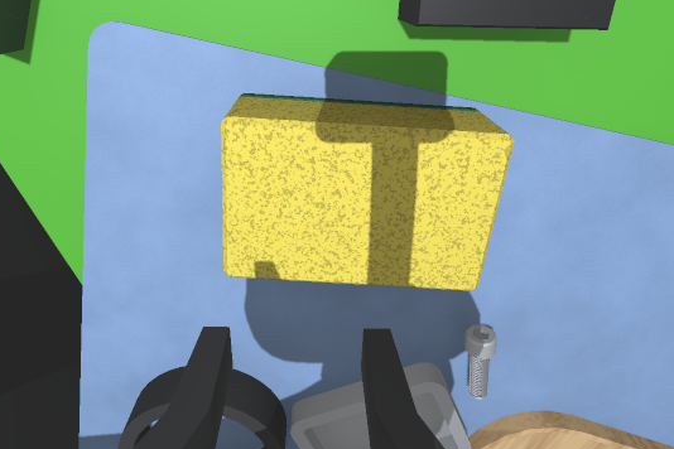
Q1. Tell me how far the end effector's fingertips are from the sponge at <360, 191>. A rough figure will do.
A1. 63mm.

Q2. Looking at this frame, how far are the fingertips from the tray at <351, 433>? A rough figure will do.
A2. 184mm.

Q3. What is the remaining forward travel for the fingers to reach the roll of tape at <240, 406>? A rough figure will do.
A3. 72mm.

